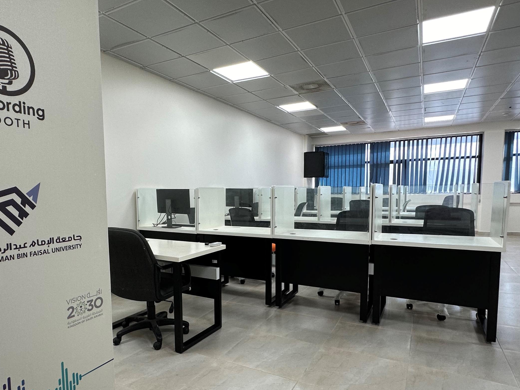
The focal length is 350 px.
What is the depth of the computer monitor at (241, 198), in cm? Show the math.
Endpoints: (225, 197), (253, 197)
True span ~ 38.2 cm
Span in pixels = 253 - 225 = 28 px
Distance from the camera = focal length * true span / span in pixels = 350 * 38.2 / 28 = 477.5 cm
